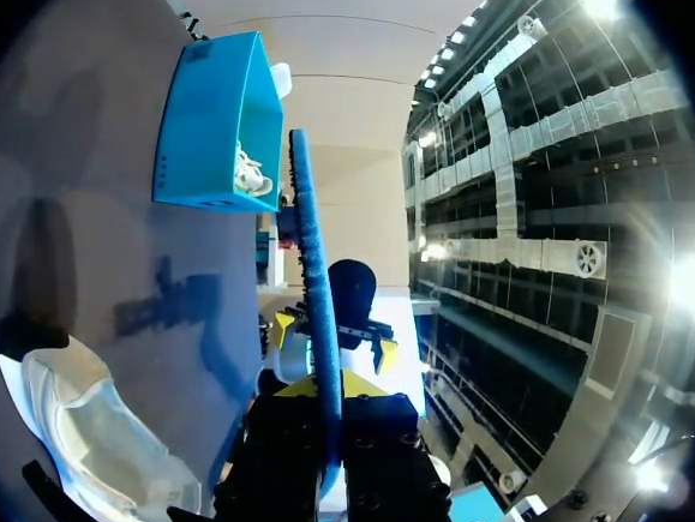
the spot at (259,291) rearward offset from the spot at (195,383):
1.3 m
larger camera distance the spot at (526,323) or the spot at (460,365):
the spot at (460,365)
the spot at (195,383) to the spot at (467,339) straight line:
6.3 m
